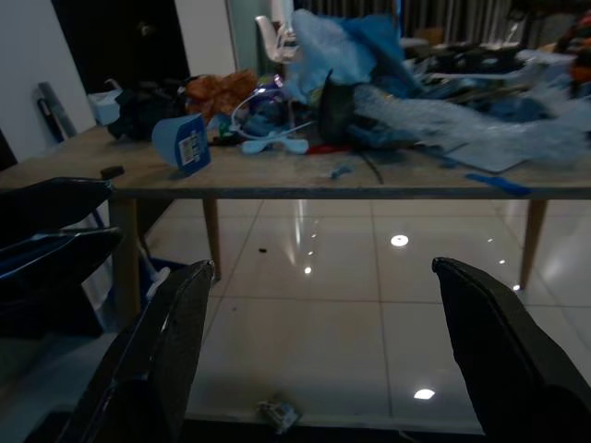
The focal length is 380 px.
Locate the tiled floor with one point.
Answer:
(314,304)

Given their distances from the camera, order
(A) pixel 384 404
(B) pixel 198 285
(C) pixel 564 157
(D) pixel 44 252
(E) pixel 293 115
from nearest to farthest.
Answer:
(B) pixel 198 285 → (D) pixel 44 252 → (C) pixel 564 157 → (E) pixel 293 115 → (A) pixel 384 404

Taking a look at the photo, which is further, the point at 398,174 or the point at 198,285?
the point at 398,174

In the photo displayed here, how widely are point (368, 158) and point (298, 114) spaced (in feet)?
0.629

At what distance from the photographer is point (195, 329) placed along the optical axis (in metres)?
0.090

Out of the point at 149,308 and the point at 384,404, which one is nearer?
the point at 149,308

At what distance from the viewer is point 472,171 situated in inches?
21.13

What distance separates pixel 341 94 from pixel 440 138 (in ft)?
0.586

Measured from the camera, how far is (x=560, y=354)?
6.9 cm

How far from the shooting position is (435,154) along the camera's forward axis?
0.599m

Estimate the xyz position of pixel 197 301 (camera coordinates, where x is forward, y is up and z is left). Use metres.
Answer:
(0.094, -0.021, 0.025)

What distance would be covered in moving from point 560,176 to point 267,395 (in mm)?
966

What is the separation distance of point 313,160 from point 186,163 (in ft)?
0.685

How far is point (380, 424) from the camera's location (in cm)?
100.3

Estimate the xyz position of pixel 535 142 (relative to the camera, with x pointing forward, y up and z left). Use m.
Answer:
(0.538, 0.107, -0.344)

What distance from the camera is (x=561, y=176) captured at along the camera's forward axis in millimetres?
491

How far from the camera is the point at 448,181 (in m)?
0.516

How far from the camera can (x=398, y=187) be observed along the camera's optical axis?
0.526m
